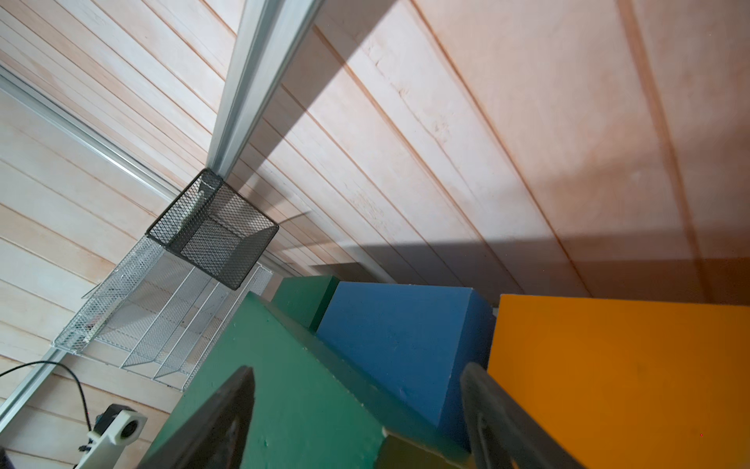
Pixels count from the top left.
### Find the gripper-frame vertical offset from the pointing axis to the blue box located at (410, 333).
13.0 cm down.

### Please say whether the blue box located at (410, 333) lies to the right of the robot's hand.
Yes.

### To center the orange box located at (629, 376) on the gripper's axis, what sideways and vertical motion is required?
15.1 cm right / 4.7 cm down.

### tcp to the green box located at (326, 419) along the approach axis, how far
Approximately 3.7 cm.

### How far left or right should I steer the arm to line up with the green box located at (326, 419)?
2.3 cm left.

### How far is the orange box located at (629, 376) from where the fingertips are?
Approximately 16.3 cm.

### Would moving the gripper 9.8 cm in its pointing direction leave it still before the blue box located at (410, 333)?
Yes.

